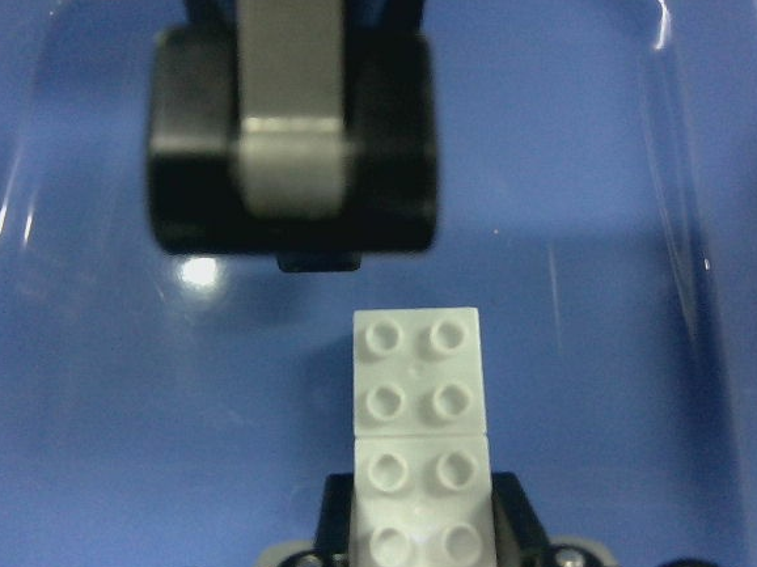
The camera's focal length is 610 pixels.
Operator: What is the white block at (418,380)'s position relative to the fingertips, in the tool frame, in meters? Roughly is fine.
Robot: To land the fingertips on the white block at (418,380), translate the gripper 0.00 m to the left, 0.04 m up and 0.01 m back.
